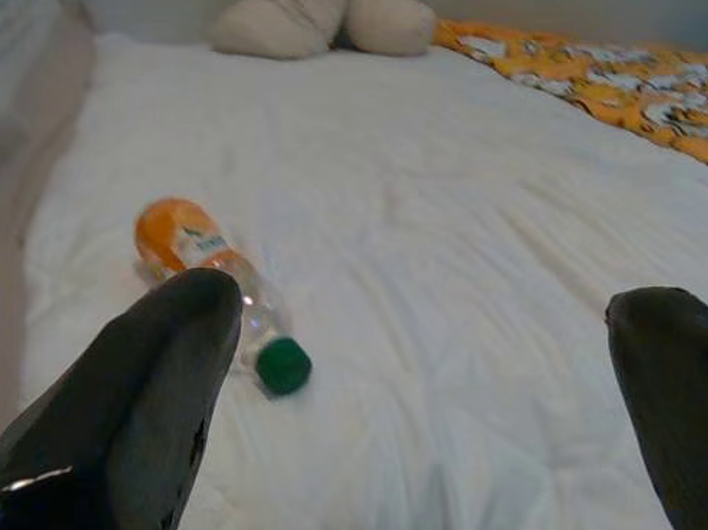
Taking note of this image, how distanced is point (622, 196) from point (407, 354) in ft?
1.302

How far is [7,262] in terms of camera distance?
41.6cm

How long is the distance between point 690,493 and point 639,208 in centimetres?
60.2

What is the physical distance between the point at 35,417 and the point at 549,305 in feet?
1.351

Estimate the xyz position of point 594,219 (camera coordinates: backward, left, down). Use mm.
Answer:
(-576, -240, -44)

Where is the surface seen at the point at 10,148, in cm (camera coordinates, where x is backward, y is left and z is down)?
(-55.3, 31.7, -10.8)

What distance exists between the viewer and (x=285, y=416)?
1.041ft

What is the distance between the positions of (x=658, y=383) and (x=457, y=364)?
0.943ft

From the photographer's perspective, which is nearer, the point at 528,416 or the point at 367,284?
the point at 528,416

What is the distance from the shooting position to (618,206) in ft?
2.004

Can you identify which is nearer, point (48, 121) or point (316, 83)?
point (48, 121)

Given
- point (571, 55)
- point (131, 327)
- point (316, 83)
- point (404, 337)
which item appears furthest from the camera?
point (571, 55)

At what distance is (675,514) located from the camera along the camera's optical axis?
0.081 metres

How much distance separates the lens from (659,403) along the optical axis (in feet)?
0.278

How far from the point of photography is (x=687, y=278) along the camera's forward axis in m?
0.489

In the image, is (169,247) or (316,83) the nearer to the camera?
(169,247)

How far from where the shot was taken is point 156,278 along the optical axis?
408mm

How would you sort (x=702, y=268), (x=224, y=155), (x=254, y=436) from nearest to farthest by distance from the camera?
(x=254, y=436) < (x=702, y=268) < (x=224, y=155)

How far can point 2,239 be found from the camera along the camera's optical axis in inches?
17.22

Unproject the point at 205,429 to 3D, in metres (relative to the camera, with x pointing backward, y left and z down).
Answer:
(-0.093, 0.023, 0.026)

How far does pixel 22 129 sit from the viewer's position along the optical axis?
1.962ft
